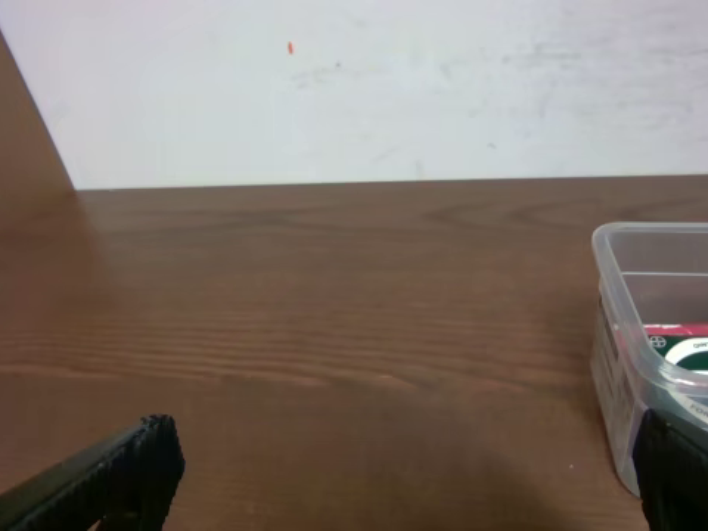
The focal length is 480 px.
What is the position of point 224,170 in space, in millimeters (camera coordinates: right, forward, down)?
(-171, 660, -128)

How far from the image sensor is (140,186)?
0.70 m

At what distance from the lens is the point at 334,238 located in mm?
511

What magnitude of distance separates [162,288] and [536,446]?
1.175 ft

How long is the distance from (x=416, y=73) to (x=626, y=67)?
0.748 feet

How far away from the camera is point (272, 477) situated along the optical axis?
0.28 meters

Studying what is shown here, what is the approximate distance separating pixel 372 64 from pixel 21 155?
0.46m

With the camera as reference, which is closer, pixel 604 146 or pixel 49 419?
pixel 49 419

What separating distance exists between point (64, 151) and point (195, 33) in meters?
0.27

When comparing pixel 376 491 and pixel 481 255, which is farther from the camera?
pixel 481 255

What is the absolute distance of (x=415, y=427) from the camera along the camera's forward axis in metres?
0.29

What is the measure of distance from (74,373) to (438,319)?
0.28m

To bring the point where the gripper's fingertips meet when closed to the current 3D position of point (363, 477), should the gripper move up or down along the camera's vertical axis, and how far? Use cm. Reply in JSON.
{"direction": "down", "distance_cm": 8.5}

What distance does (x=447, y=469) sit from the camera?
0.870ft

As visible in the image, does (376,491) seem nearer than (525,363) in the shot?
Yes

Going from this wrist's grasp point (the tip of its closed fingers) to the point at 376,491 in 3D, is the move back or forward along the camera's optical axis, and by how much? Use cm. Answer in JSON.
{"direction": "forward", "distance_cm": 16.6}

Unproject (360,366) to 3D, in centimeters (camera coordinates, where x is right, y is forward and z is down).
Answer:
(0.6, 34.4, 7.2)

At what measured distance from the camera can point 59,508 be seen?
0.221ft

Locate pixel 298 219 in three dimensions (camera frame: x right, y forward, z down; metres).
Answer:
(-0.062, 0.559, -0.053)

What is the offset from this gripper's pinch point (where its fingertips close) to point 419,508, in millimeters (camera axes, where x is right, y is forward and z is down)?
(27, 155, 94)

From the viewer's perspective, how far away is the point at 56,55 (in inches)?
24.26

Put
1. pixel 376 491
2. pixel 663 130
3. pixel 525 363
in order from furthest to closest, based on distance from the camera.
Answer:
1. pixel 663 130
2. pixel 525 363
3. pixel 376 491

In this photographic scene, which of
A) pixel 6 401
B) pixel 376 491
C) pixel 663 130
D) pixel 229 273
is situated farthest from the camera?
pixel 663 130

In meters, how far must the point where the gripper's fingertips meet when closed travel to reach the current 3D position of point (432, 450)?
0.20

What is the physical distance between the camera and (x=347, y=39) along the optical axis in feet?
1.76

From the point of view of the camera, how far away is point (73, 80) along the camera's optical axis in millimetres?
630

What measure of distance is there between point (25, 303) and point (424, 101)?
459mm
